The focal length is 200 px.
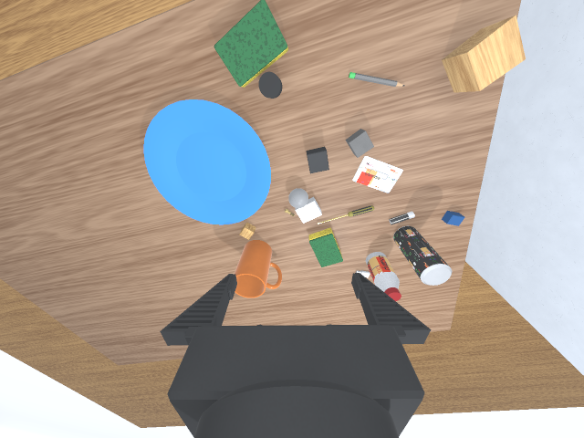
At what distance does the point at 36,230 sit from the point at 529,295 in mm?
1390

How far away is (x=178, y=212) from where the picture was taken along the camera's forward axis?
1.545 feet

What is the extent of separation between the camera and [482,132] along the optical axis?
1.198 feet

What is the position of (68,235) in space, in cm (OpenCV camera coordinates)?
(-57.2, 4.3, 51.7)

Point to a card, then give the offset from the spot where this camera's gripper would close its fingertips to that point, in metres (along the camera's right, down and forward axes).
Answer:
[377,174], offset (0.171, -0.134, 0.259)

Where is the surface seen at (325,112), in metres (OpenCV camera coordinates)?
(0.059, -0.188, 0.358)

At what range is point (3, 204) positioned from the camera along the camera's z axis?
0.477 m

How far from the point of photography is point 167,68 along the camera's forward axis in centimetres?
33.3

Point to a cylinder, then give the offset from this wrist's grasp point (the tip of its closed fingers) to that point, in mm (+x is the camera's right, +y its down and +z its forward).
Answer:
[270,85], offset (-35, -250, 161)

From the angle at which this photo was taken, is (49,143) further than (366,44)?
Yes

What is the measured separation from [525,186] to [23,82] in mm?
1141

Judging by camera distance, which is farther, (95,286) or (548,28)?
(95,286)

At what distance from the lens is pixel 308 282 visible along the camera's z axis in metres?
0.573

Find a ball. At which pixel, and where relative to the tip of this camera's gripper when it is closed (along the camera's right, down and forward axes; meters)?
(298, 198), offset (0.012, -0.085, 0.249)

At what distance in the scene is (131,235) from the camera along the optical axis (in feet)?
1.675

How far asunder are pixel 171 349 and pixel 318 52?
1031 mm

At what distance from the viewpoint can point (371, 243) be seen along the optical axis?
497 millimetres

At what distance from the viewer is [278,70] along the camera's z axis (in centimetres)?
32.9

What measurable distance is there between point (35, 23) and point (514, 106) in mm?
2014

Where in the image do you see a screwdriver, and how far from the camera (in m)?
[353,213], 0.444 m

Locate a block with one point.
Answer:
[318, 160]

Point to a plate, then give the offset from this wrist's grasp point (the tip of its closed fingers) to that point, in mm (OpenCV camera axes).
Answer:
(207,161), offset (-171, -158, 255)

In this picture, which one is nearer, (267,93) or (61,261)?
(267,93)
